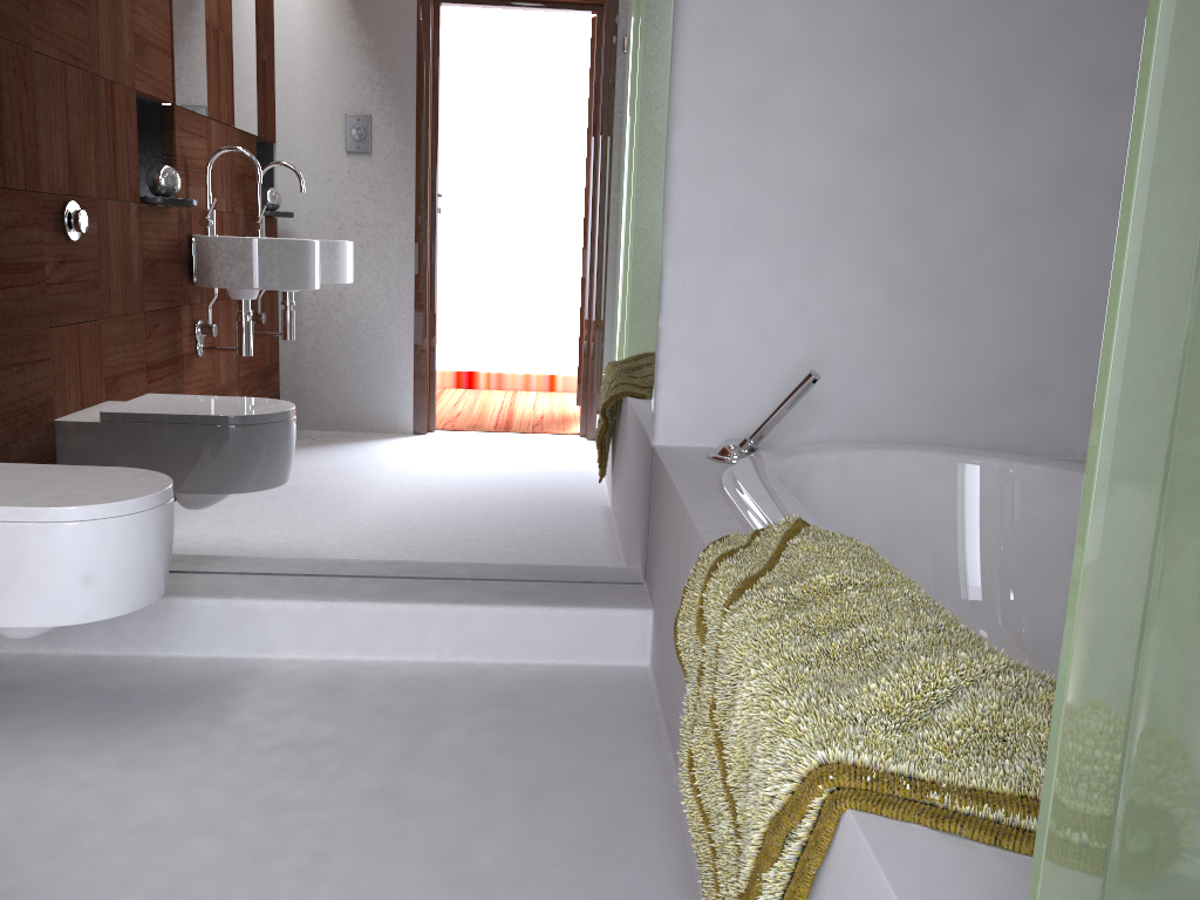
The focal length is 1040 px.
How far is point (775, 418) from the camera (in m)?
2.125
